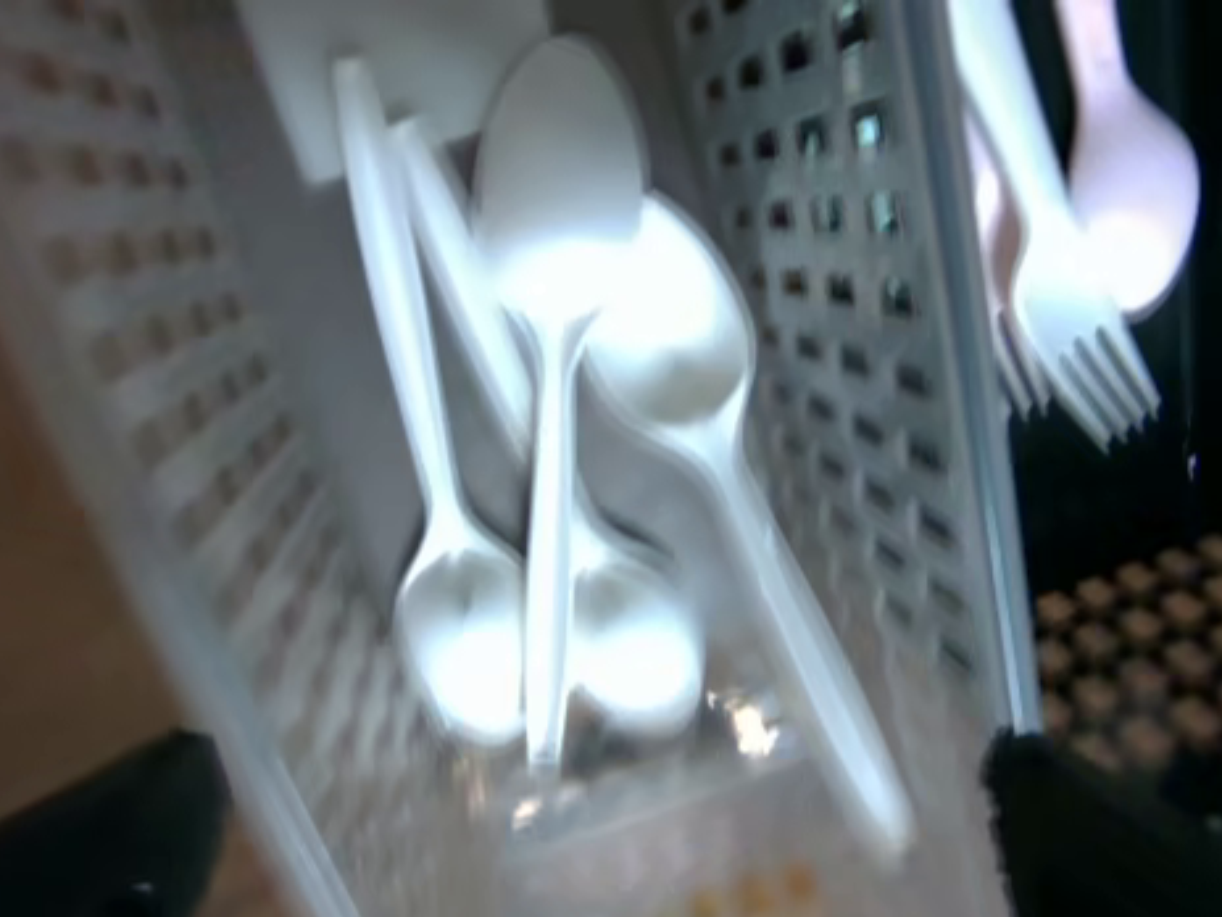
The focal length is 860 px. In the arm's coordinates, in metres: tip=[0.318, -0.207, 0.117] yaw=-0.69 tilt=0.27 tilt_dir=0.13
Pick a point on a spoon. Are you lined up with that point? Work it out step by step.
Spoon: pixel (670, 354)
Spot straight below the gripper: (503, 490)
Gap right in the image: about 0.037 m
Gap up in the image: about 0.033 m
Image right, in the arm's axes = (cos(yaw), sin(yaw)) = (cos(-0.69), sin(-0.69)) = (0.771, -0.637)
Image up, in the arm's axes = (-sin(yaw), cos(yaw)) = (0.637, 0.771)
Move = gap right * image right + gap up * image up = 0.037 * (0.771, -0.637) + 0.033 * (0.637, 0.771) = (0.050, 0.002) m
Goal = tip + move = (0.318, -0.207) + (0.050, 0.002) = (0.368, -0.205) m
Distance to move = sqrt(0.050^2 + 0.002^2) = 0.050 m
Lined up (within 0.02 m)? 0.050 >= 0.02, so no
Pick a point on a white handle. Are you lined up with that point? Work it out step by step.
White handle: pixel (375, 185)
Spot straight below the gripper: (503, 490)
Gap right in the image: about -0.026 m
Gap up in the image: about 0.069 m
Image right, in the arm's axes = (cos(yaw), sin(yaw)) = (cos(-0.69), sin(-0.69)) = (0.771, -0.637)
Image up, in the arm's axes = (-sin(yaw), cos(yaw)) = (0.637, 0.771)
Move = gap right * image right + gap up * image up = -0.026 * (0.771, -0.637) + 0.069 * (0.637, 0.771) = (0.024, 0.070) m
Goal = tip + move = (0.318, -0.207) + (0.024, 0.070) = (0.342, -0.137) m
Distance to move = sqrt(0.024^2 + 0.070^2) = 0.074 m
Lined up (within 0.02 m)? 0.074 >= 0.02, so no
